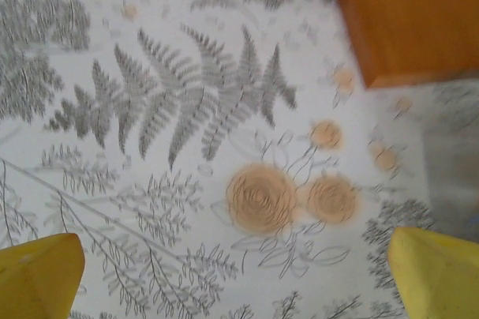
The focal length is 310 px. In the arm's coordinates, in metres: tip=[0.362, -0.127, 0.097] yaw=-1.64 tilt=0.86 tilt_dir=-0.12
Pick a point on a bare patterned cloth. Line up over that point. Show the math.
Bare patterned cloth: at (230, 247)
Spot straight below the gripper: (225, 254)
Gap right in the picture: about 0.003 m
Gap up in the picture: about 0.003 m
Picture right, in the arm's axes = (cos(yaw), sin(yaw)) = (cos(-1.64), sin(-1.64)) = (-0.069, -0.998)
Picture up, in the arm's axes = (-sin(yaw), cos(yaw)) = (0.998, -0.069)
Move = gap right * picture right + gap up * picture up = 0.003 * (-0.069, -0.998) + 0.003 * (0.998, -0.069) = (0.003, -0.003) m
New position = tip + move = (0.362, -0.127) + (0.003, -0.003) = (0.365, -0.130) m
Length of the move = sqrt(0.003^2 + (-0.003)^2) = 0.004 m
Lined up to begin with (within 0.02 m)? 0.004 < 0.02, so yes
